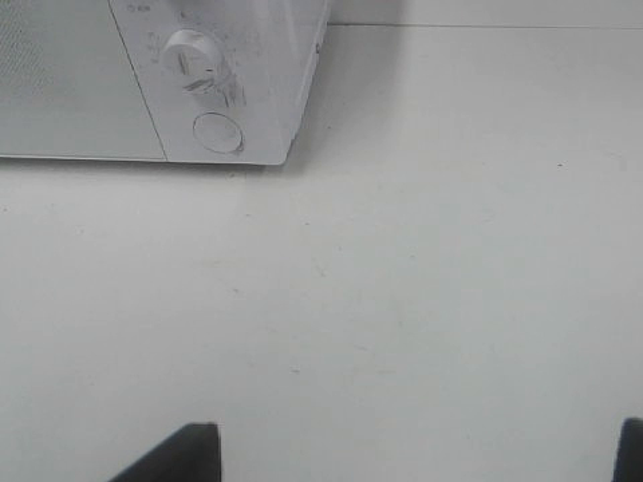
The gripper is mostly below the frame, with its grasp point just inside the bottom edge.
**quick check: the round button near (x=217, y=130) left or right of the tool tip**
My answer: left.

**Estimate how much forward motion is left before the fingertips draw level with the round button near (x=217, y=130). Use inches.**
16.2 in from the fingertips.

